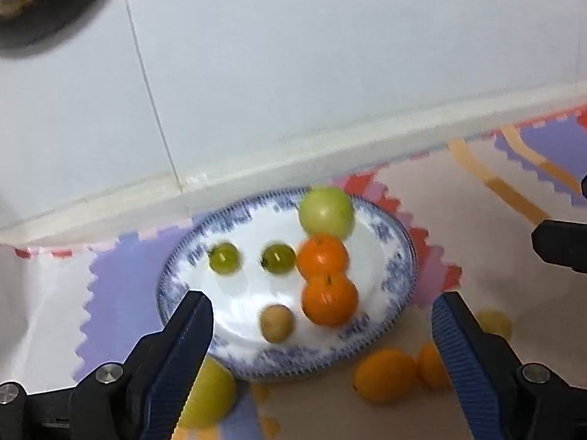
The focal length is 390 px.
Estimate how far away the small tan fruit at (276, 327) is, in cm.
27.3
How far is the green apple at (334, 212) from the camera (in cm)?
33.3
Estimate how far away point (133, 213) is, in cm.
37.2
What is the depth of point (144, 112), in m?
0.34
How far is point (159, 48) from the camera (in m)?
0.32
